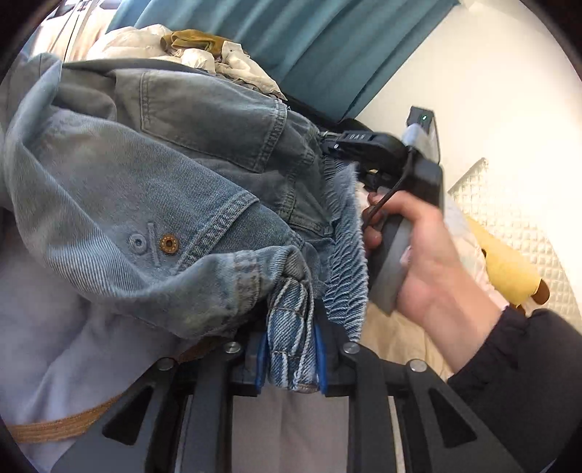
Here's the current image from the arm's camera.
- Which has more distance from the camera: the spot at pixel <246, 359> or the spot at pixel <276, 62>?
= spot at pixel <276, 62>
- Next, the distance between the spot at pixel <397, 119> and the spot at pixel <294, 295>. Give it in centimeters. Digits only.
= 162
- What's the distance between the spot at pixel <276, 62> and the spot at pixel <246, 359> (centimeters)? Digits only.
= 141
